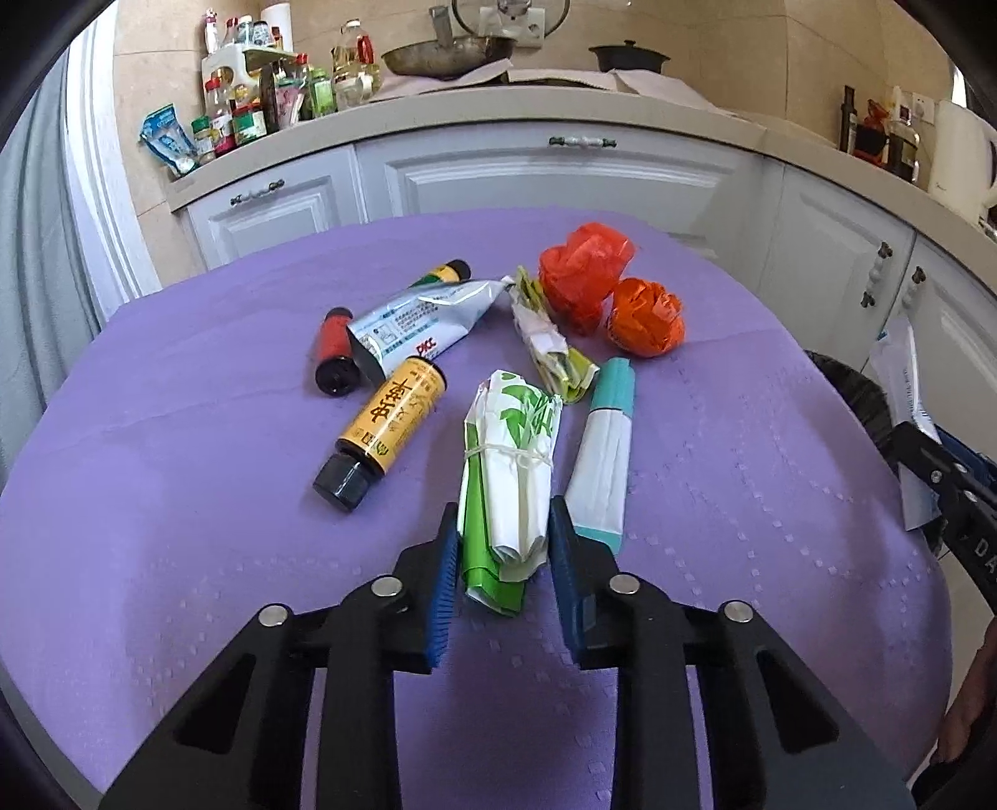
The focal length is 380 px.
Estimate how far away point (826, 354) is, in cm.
51.0
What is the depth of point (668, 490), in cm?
13.5
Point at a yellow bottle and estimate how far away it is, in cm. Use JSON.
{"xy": [390, 430], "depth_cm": 14.1}
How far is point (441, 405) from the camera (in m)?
0.174
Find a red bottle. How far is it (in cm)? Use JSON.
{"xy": [334, 352], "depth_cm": 17.3}
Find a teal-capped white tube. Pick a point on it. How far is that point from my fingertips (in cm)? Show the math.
Where the fingertips would meet: at (503, 518), depth ~ 13.1 cm
Teal-capped white tube: at (603, 449), depth ~ 14.1 cm
Forward = object depth - fingertip depth = 14.1 - 13.1 = 1.0 cm
Right of the fingertips ~ 3.8 cm
Down from the fingertips ~ -2.3 cm
Distance = sqrt(forward**2 + right**2 + down**2) = sqrt(1.0**2 + 3.8**2 + (-2.3)**2) = 4.6 cm
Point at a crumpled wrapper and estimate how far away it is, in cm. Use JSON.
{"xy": [549, 340], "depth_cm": 18.2}
